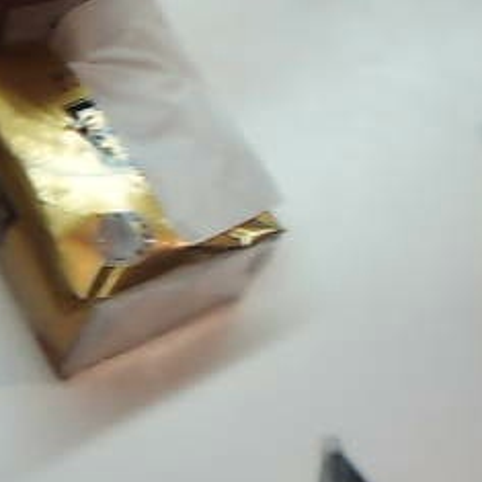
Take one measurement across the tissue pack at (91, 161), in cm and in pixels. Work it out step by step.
Physical span ≈ 13.7 cm
Edges: (28, 45), (180, 322)
Span in pixels = sqrt((180 - 28)^2 + (322 - 45)^2) = 316 px
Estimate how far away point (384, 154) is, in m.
0.515
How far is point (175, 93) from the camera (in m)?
0.417
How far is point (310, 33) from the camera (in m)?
0.568
